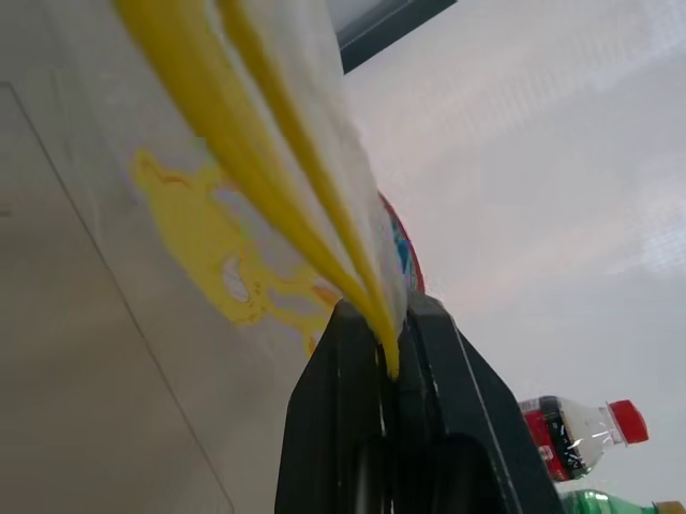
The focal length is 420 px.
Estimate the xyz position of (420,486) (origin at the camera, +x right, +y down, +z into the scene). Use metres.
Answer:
(0.012, 0.033, 0.061)

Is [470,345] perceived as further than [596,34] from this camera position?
No

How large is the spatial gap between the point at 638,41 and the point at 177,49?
74.7cm

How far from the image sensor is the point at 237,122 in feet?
0.210

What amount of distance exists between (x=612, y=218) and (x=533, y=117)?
198mm

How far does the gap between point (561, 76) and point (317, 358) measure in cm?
73.1

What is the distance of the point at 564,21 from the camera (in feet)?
2.071

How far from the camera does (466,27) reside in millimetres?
682

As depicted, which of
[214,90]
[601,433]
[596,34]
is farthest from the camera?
[596,34]

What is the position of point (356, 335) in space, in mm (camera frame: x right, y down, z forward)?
(3, 13, 71)

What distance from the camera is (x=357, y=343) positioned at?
7.0 centimetres

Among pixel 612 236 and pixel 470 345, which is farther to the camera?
pixel 612 236

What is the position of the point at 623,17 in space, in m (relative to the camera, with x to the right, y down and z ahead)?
(0.413, -0.348, 0.604)

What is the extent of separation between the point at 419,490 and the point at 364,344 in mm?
23

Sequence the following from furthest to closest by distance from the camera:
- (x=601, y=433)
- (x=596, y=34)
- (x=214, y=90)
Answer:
(x=596, y=34), (x=601, y=433), (x=214, y=90)

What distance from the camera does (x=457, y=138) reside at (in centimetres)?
71.4

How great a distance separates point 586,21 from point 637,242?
0.338 m

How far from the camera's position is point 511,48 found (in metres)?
0.662

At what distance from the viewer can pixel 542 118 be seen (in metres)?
0.658

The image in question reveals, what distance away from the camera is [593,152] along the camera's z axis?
636mm

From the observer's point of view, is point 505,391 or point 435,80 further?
point 435,80

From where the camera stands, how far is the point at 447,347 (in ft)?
0.224
